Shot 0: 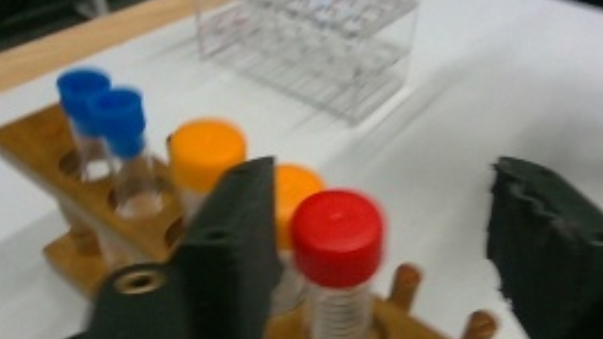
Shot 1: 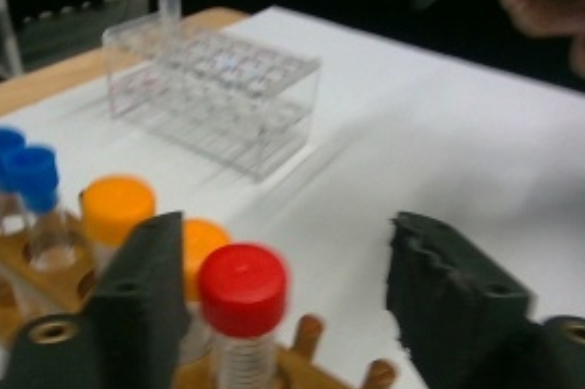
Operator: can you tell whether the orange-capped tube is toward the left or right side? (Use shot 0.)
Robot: left
